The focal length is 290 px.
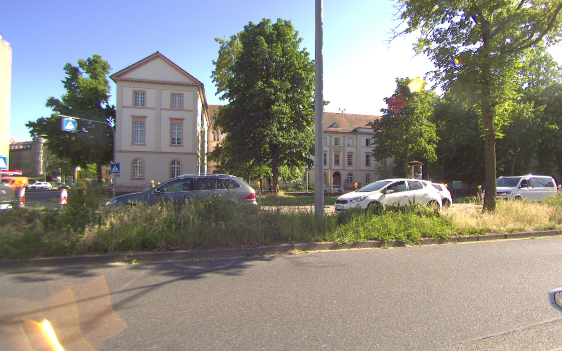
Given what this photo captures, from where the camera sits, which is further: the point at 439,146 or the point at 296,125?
the point at 439,146

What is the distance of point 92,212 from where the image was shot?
18.6ft

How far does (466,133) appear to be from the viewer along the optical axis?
36474mm

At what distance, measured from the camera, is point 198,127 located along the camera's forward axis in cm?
3876

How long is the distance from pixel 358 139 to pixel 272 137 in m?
40.0

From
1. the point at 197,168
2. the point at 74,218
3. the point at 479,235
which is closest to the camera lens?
the point at 74,218

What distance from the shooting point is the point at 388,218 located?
7164mm

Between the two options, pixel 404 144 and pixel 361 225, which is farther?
pixel 404 144

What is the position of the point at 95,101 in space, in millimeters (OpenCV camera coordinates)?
(-20598, -8026, 31607)

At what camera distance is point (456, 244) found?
6758 millimetres

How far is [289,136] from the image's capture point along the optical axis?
24.0 m

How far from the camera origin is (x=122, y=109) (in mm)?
32398

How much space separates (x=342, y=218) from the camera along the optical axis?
24.0ft

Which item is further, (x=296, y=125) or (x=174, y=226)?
(x=296, y=125)

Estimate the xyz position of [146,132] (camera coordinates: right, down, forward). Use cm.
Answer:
(-1558, -495, 3287)

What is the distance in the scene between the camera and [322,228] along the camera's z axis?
6765 millimetres

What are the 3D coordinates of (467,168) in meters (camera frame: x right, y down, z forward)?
(24.70, -1.19, 38.60)

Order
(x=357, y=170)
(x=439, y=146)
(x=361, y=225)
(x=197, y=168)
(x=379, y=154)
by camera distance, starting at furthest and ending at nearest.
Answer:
(x=357, y=170) → (x=439, y=146) → (x=197, y=168) → (x=379, y=154) → (x=361, y=225)

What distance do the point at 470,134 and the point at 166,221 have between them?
3910 centimetres

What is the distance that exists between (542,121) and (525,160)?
14.8 m

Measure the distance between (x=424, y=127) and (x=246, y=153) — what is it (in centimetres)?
1744

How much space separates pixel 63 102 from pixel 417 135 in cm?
3966

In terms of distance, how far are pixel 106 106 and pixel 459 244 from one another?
41.4 metres
